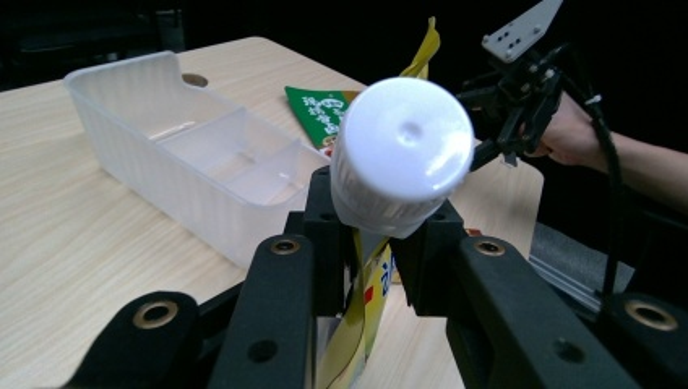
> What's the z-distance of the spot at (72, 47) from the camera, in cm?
That's 94.7 cm.
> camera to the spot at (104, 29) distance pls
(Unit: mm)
1027 mm, roughly.
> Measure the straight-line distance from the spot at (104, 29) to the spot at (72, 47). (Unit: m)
Close to 0.122 m.
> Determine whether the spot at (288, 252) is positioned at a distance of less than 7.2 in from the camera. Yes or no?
yes
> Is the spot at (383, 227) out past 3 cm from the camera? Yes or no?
yes
